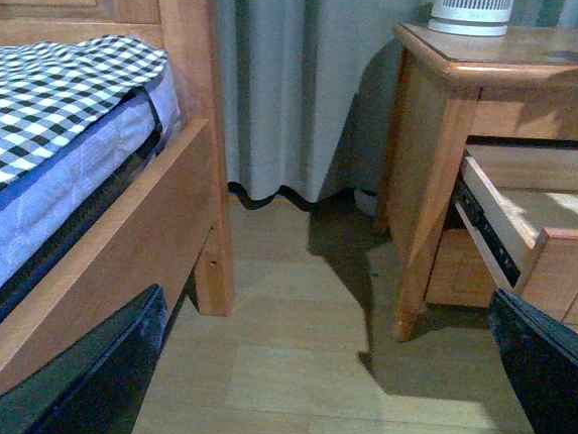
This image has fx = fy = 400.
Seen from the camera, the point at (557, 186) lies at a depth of 0.49 m.
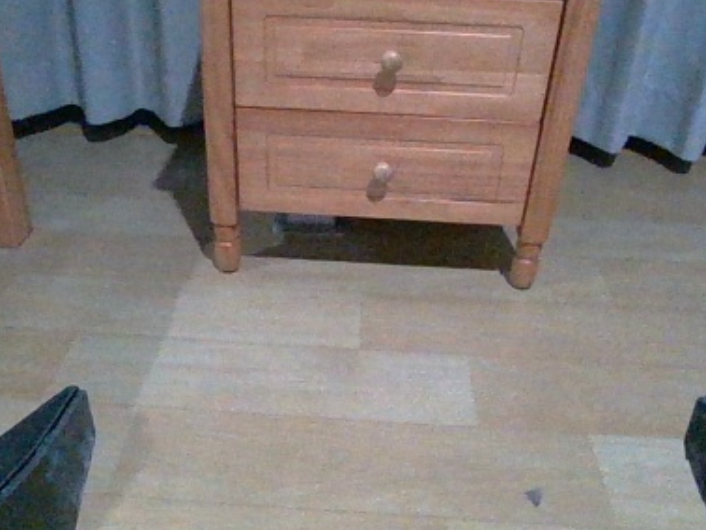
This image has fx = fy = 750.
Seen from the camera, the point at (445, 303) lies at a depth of 1.00 m.
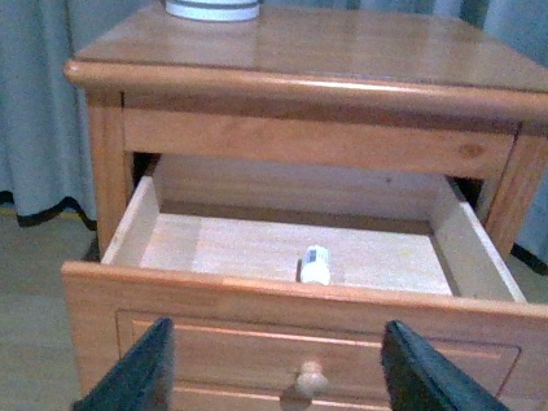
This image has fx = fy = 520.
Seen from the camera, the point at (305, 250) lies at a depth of 0.56 m.
